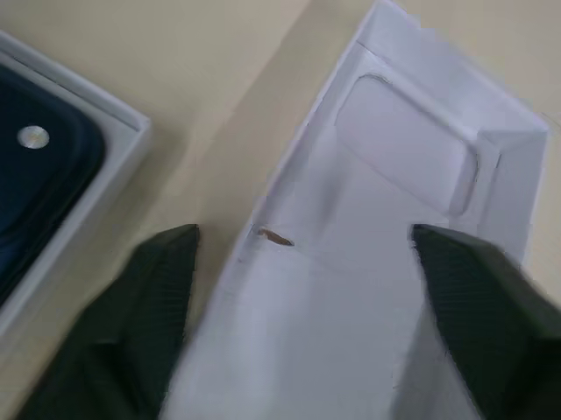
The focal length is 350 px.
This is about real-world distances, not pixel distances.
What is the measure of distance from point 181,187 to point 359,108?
8.7 centimetres

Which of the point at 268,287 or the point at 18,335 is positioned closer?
the point at 18,335

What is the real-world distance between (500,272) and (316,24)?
124 mm

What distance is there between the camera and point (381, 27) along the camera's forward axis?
0.500 ft

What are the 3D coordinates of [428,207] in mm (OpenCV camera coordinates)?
(67, -1, 152)

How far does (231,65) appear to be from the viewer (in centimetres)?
12.9

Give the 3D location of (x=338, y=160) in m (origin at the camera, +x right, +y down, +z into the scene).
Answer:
(0.025, -0.020, 0.140)

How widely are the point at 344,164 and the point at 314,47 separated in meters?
0.051

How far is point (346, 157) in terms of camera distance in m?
0.142

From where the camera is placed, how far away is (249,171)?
0.120m

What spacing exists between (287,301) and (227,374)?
0.029 m

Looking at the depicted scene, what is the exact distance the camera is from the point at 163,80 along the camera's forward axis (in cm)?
11.7

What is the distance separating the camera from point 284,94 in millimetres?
133

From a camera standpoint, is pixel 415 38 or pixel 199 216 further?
pixel 415 38

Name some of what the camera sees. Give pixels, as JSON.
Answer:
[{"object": "white box", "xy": [386, 255]}]

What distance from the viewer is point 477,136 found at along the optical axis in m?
0.170

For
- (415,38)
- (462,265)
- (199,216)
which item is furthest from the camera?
(415,38)

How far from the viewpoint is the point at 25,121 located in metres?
0.090
